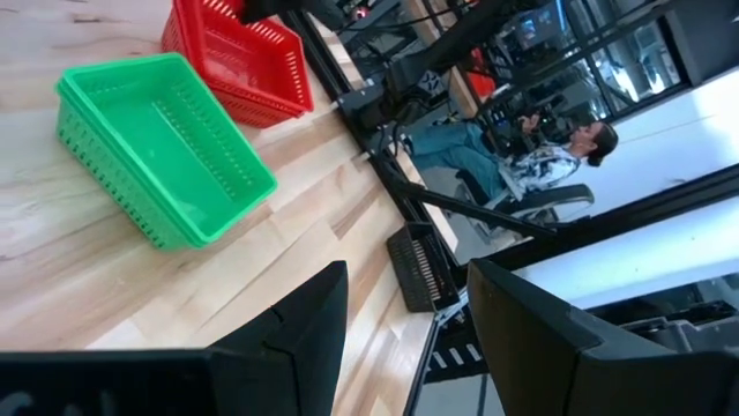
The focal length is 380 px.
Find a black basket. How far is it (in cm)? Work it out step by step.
Position in the image: (411, 258)
Edges: (407, 225), (435, 310)
Span in the image = sqrt((435 - 407)**2 + (310 - 225)**2) = 89 px
Real span ~ 16.1 cm
Depth = focal length * real span / span in the image = 380 * 16.1 / 89 = 68.7 cm
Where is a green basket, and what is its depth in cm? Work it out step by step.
Position in the image: (147, 131)
Edges: (105, 186), (212, 95)
Span in the image = sqrt((212 - 105)**2 + (186 - 95)**2) = 140 px
Real span ~ 12.3 cm
Depth = focal length * real span / span in the image = 380 * 12.3 / 140 = 33.4 cm
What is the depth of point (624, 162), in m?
4.069
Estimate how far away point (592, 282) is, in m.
4.150
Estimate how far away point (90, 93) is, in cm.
28.9
